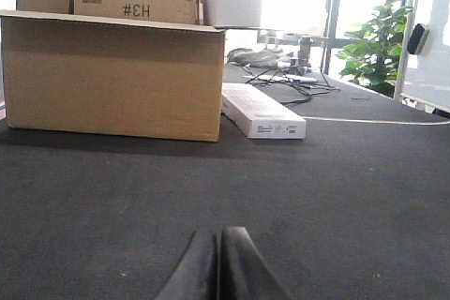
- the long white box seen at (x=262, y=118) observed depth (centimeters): 107.3
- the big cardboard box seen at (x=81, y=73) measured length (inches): 17.3
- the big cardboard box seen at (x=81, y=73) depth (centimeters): 94.5
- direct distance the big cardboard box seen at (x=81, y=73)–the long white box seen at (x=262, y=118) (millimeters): 410
